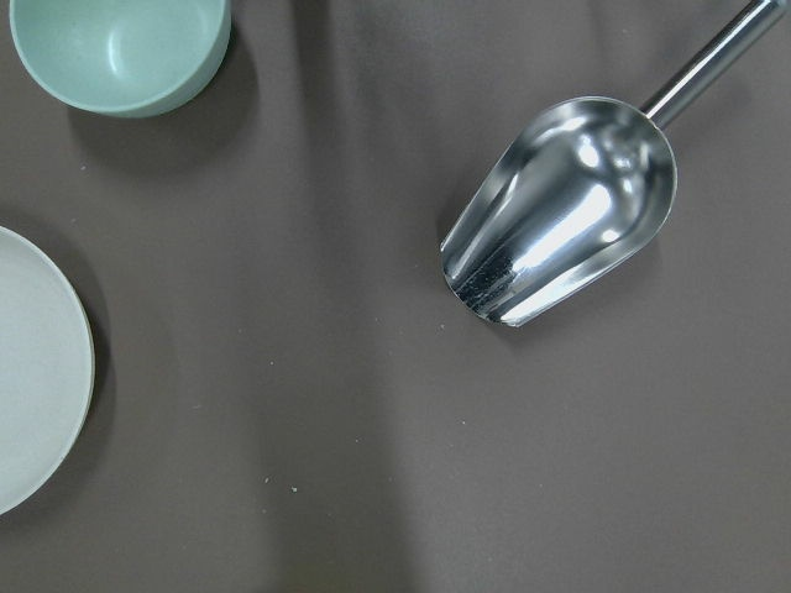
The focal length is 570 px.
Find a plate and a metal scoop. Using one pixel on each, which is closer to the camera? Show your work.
Plate: pixel (37, 371), depth ≈ 38.5 cm
Metal scoop: pixel (562, 209), depth ≈ 34.6 cm
Depths: 34.6 < 38.5
Closer: metal scoop
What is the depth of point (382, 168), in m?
0.38
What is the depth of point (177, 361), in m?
0.38
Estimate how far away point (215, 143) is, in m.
0.39
